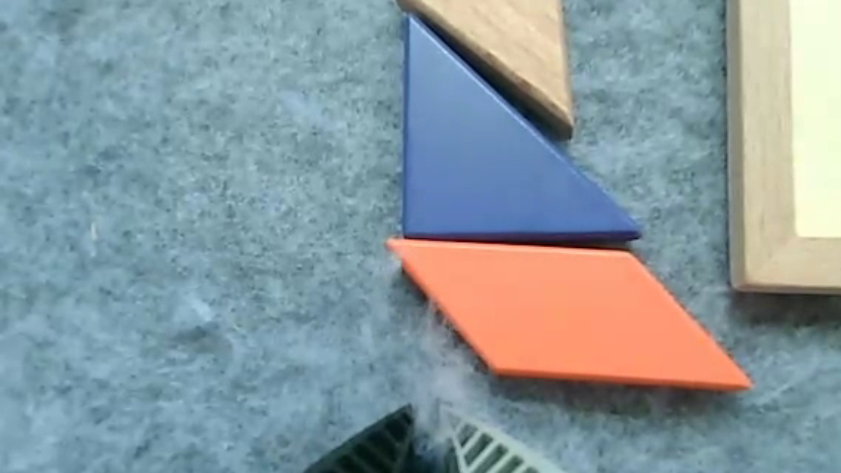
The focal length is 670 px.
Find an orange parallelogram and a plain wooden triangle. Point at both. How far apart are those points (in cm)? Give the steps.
Orange parallelogram: at (543, 311), depth: about 12.6 cm
Plain wooden triangle: at (504, 19), depth: about 13.3 cm
Difference across the image: about 5.8 cm
Depth difference = 13.3 - 12.6 = 0.7 cm
Total distance = sqrt(difference across the image^2 + depth difference^2) = sqrt(5.8^2 + 0.7^2) = 5.8 cm
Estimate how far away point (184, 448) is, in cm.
13.5
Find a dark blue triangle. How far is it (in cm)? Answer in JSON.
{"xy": [484, 175], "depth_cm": 13.0}
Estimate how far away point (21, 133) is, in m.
0.15
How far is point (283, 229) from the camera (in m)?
0.14
